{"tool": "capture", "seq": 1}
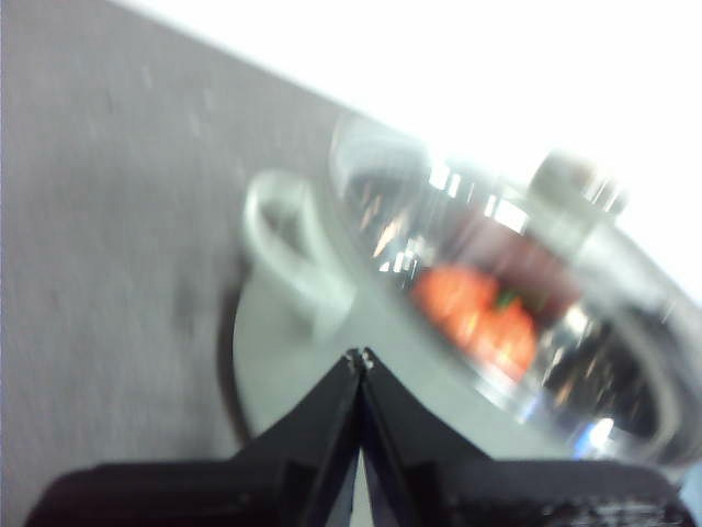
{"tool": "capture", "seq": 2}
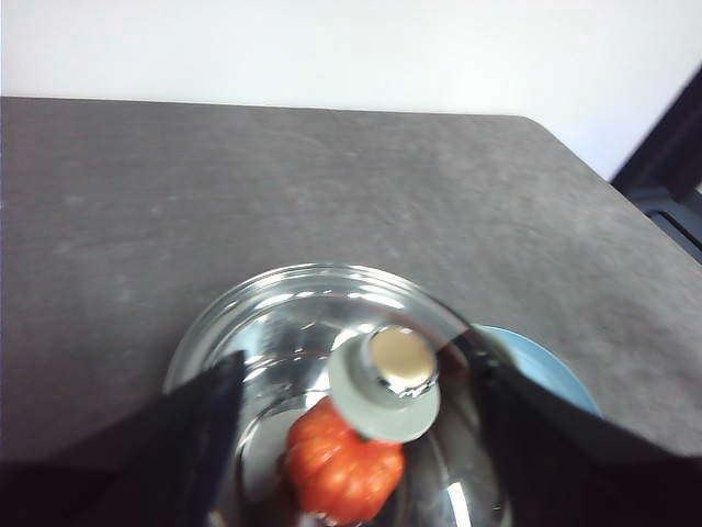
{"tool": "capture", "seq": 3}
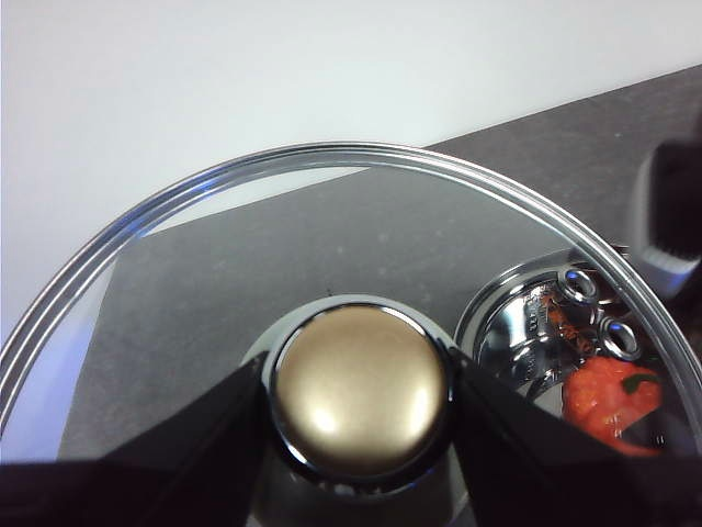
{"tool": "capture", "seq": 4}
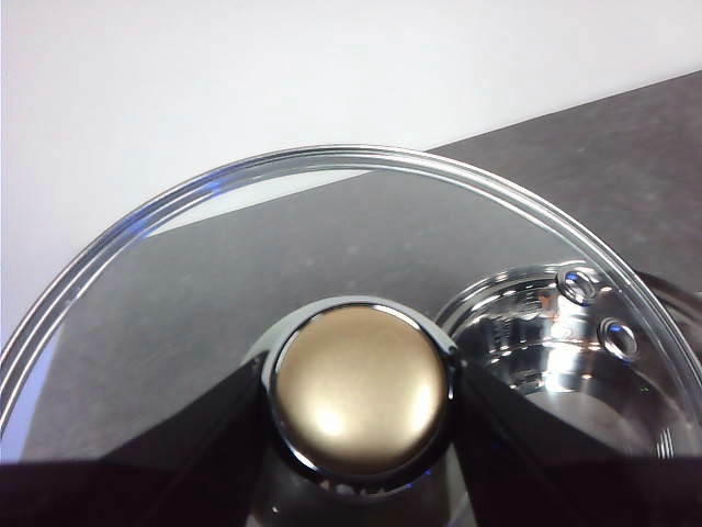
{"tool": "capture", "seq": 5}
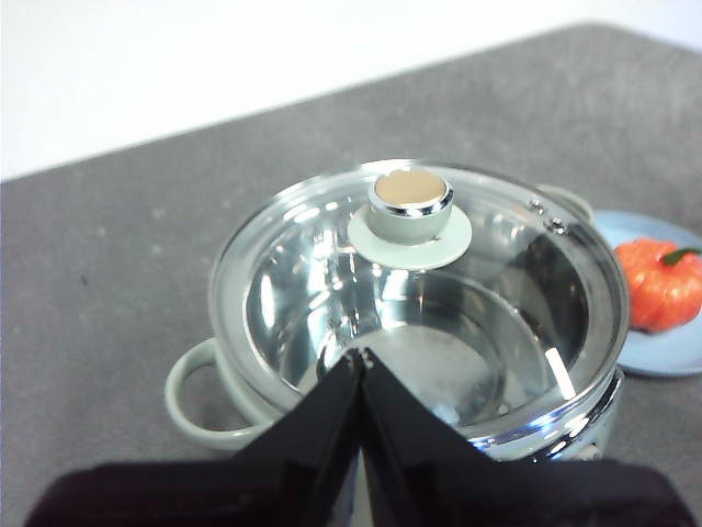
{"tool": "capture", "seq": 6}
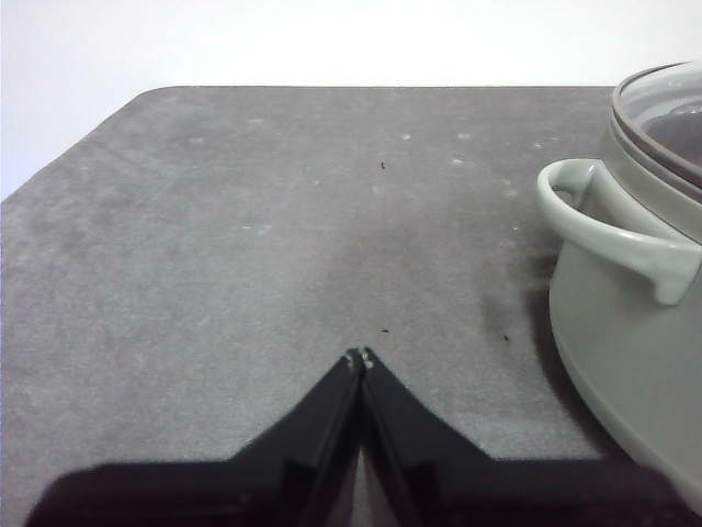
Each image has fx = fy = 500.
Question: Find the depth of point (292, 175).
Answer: About 0.49 m.

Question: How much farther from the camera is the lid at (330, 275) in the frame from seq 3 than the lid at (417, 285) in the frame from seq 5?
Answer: 0.28 m.

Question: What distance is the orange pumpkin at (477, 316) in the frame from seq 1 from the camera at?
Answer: About 0.29 m.

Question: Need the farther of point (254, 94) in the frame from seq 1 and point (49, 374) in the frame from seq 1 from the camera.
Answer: Point (254, 94) in the frame from seq 1.

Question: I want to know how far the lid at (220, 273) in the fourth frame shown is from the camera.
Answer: About 0.75 m.

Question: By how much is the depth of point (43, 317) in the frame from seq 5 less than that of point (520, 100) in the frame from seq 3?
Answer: 0.38 m.

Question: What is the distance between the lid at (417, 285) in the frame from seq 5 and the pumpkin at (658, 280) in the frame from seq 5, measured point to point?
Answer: About 0.19 m.

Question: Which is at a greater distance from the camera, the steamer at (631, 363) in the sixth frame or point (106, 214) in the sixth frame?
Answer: Point (106, 214) in the sixth frame.

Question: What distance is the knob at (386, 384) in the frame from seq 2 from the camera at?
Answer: About 0.26 m.

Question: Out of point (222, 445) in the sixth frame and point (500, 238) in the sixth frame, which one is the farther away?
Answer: Point (500, 238) in the sixth frame.

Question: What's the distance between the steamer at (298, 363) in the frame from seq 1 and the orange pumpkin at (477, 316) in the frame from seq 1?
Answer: About 0.12 m.

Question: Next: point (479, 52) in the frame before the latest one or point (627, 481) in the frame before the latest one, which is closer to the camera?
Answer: Point (627, 481) in the frame before the latest one.

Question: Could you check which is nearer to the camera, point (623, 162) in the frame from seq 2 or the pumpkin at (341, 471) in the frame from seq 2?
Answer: The pumpkin at (341, 471) in the frame from seq 2.

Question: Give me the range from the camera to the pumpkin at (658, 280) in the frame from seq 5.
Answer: About 0.39 m.

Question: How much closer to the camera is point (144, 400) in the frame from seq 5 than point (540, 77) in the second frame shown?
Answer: 0.65 m.

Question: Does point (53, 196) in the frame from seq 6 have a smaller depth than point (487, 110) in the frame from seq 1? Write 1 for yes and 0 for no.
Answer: 1

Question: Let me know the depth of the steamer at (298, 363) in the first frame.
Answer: About 0.23 m.

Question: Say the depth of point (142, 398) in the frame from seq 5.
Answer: About 0.40 m.

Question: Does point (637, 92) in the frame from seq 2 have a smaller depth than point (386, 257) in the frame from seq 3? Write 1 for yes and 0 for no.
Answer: 0

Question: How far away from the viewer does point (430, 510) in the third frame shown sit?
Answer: About 0.11 m.

